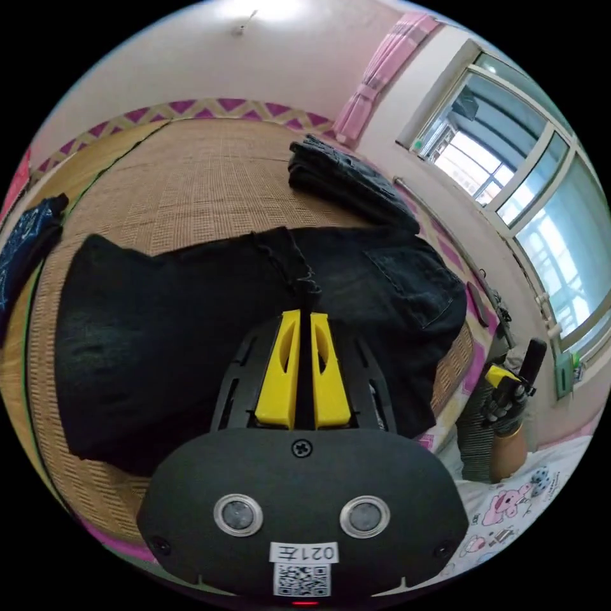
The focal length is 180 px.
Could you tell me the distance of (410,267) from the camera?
0.339m

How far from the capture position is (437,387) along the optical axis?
25.0 cm

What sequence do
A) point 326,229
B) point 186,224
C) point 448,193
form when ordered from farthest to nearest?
point 448,193
point 326,229
point 186,224

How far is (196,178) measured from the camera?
28.1 cm

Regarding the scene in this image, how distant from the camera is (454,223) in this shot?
821 millimetres

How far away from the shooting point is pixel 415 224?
41.8 cm

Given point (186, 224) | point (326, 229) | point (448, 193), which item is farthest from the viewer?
point (448, 193)

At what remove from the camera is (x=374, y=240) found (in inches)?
13.57

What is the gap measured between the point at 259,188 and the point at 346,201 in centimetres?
20.7

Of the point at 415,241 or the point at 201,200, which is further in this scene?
the point at 415,241

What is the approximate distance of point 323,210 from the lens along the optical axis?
1.178 ft

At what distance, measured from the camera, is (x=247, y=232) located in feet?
0.828

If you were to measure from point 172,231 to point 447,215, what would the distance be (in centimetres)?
134.7

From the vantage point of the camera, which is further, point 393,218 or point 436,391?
point 393,218

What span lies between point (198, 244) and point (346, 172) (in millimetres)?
360

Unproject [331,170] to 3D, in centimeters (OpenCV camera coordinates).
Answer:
(5.3, -33.1, 34.4)

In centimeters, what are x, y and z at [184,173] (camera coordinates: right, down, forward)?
(-29.0, -31.9, 28.0)

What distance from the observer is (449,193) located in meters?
0.779

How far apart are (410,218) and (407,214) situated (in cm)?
1.6

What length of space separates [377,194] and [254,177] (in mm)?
299

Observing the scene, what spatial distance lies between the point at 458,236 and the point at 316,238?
43.62 inches

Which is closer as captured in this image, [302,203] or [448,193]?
[302,203]

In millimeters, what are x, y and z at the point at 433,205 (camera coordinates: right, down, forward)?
(823, -699, 894)
